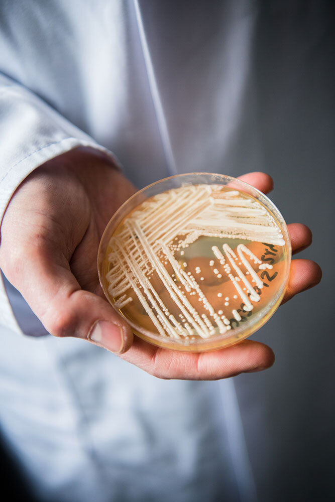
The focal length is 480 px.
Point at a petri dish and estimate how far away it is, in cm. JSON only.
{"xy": [196, 261], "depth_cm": 22.6}
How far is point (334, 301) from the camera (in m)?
0.306
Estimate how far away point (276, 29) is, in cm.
24.7
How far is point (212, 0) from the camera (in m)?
0.232
